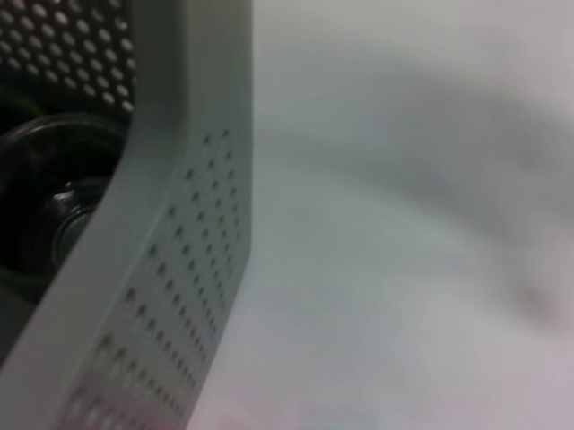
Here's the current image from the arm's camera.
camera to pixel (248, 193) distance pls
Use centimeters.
Around 19.9 centimeters.
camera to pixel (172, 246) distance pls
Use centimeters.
Around 12.7 centimeters.
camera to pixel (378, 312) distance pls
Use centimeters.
Around 24.5 centimeters.
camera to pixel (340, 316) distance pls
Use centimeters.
Around 24.4 centimeters.
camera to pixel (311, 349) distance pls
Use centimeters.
Around 23.7 centimeters.
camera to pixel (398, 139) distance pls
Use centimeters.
Around 29.1 centimeters.
